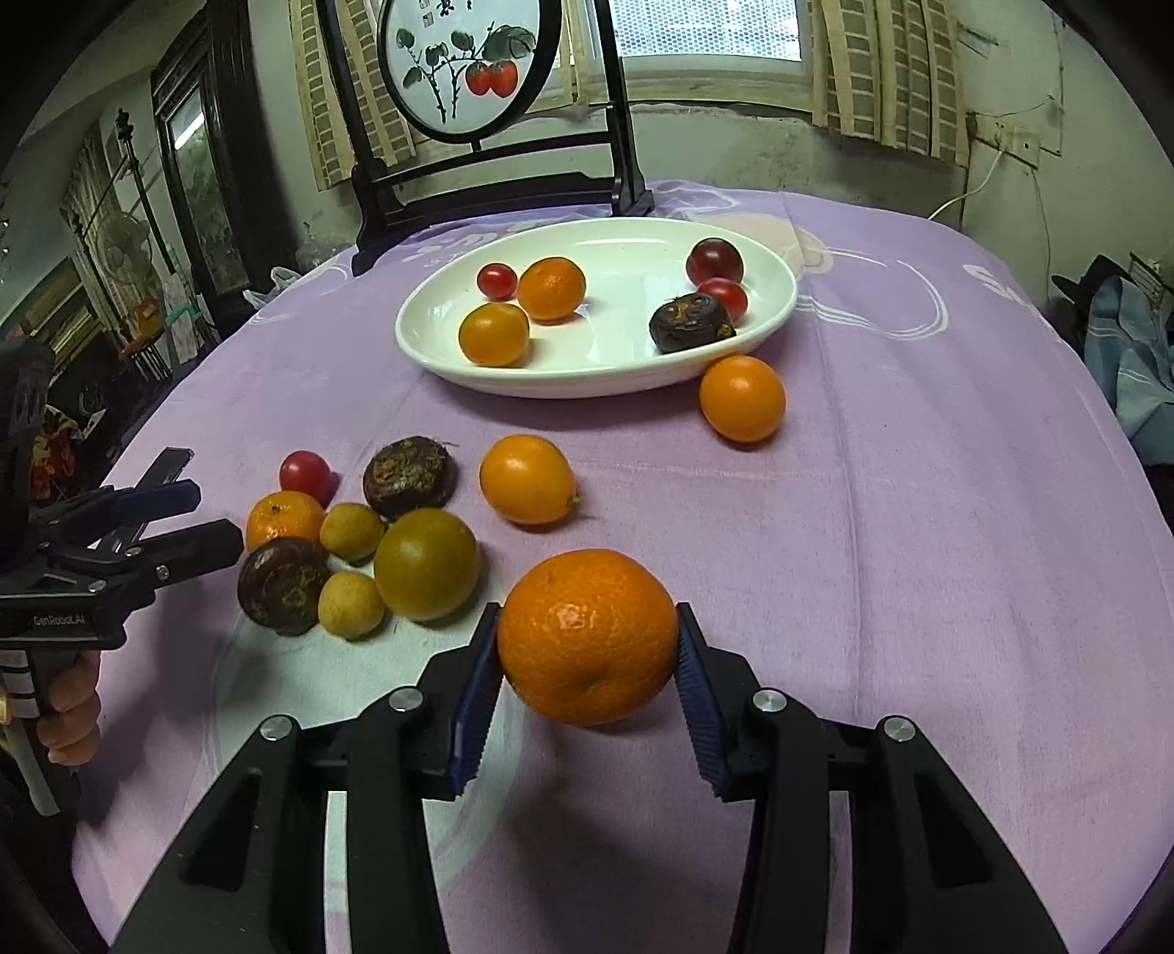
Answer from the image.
For this photo, is the red tomato located at 303,472 or the white oval plate closer to the camera?
The red tomato.
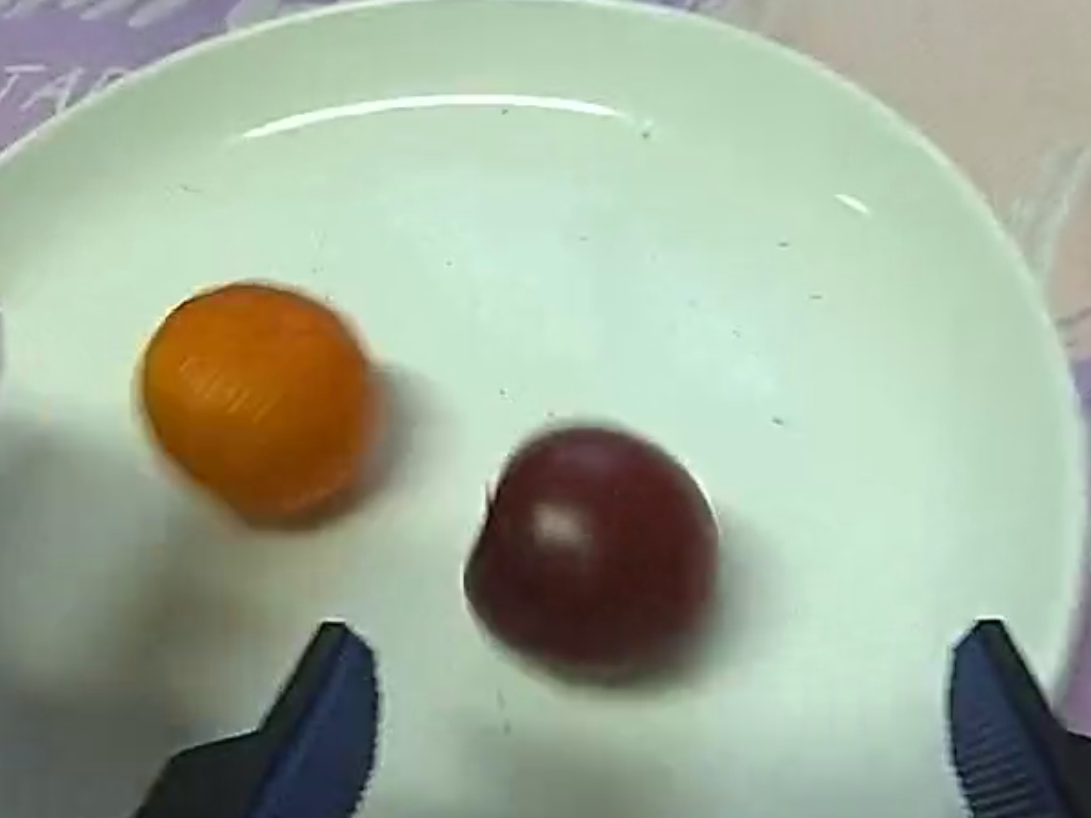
For this photo, is the dark red tomato located at 593,558 or the white oval plate closer to the camera?
The dark red tomato.
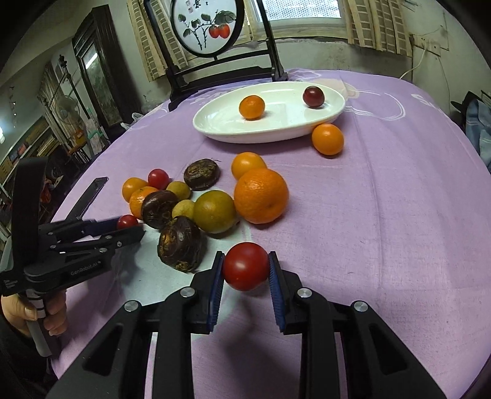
For this photo, is the dark red tomato located at 246,263 or the lilac printed cloth closer to the camera?
The dark red tomato.
